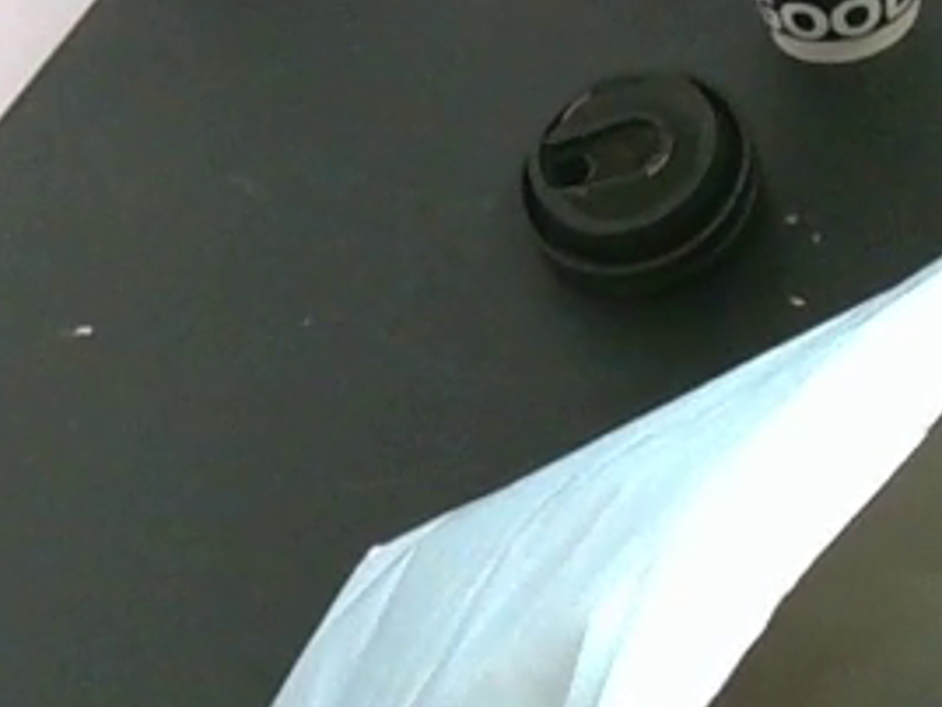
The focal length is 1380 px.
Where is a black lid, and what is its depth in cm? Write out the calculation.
Location: (639, 180)
Endpoints: (533, 222), (748, 136)
Apparent size = sqrt((748 - 533)**2 + (222 - 136)**2) = 232 px
Real size ~ 8.3 cm
Distance from the camera = focal length * real size / apparent size = 1380 * 8.3 / 232 = 49.4 cm
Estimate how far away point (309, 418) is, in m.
0.52
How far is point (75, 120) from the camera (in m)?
0.71
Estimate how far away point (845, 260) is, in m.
0.49
